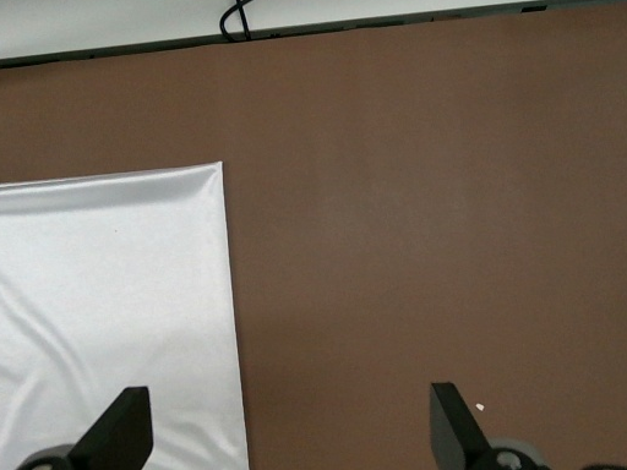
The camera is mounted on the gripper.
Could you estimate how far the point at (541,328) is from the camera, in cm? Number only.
60.9
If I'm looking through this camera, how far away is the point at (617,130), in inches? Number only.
24.7
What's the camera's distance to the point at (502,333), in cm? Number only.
60.9
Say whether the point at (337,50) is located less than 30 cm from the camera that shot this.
no
